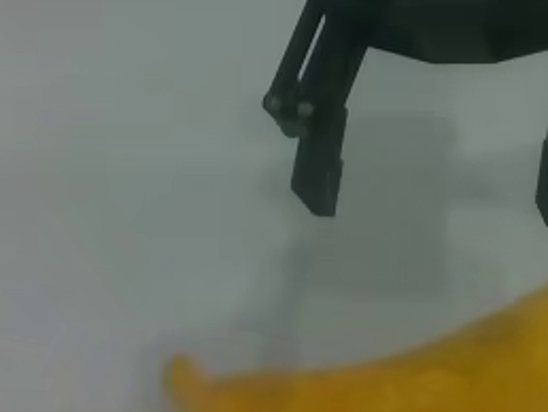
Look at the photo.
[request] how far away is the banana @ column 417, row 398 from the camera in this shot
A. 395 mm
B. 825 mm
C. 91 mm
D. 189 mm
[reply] A. 395 mm
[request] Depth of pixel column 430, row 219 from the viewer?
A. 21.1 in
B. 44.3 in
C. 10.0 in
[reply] A. 21.1 in
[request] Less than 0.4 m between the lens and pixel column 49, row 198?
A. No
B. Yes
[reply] A. No
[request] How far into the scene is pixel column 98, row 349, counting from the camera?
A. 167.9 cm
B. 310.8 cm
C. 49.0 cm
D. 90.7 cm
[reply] C. 49.0 cm
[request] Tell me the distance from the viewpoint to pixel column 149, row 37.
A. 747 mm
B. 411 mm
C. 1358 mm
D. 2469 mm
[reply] A. 747 mm
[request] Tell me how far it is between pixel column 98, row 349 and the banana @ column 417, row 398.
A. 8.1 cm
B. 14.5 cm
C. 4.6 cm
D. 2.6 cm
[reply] B. 14.5 cm
